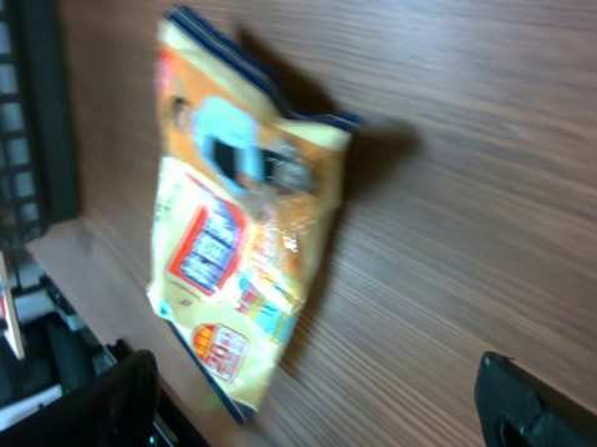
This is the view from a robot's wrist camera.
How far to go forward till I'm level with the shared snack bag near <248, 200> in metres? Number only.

0.108

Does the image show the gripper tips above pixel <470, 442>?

yes

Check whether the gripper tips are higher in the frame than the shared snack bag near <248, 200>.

no

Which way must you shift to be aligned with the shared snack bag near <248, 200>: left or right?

left

